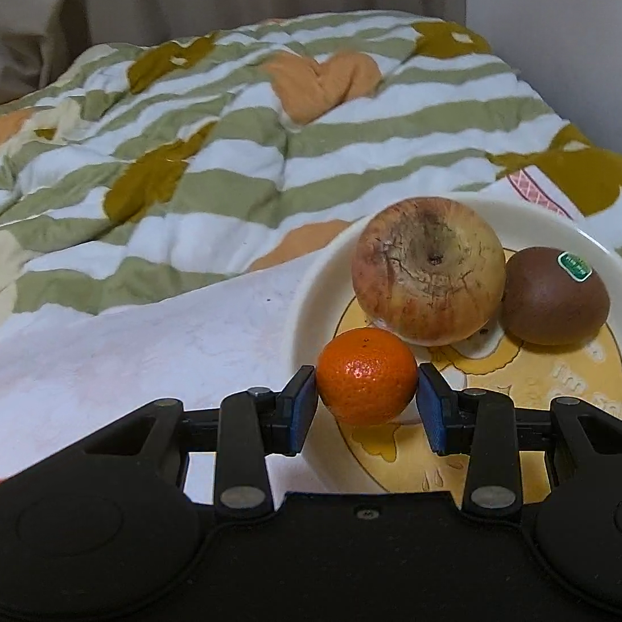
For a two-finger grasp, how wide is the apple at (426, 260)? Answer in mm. 71 millimeters
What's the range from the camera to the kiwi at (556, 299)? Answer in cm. 19.6 centimeters
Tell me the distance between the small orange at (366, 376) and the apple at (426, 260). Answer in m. 0.066 meters
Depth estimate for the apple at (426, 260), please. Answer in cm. 18.3 centimeters
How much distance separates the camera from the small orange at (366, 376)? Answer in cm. 13.7 centimeters
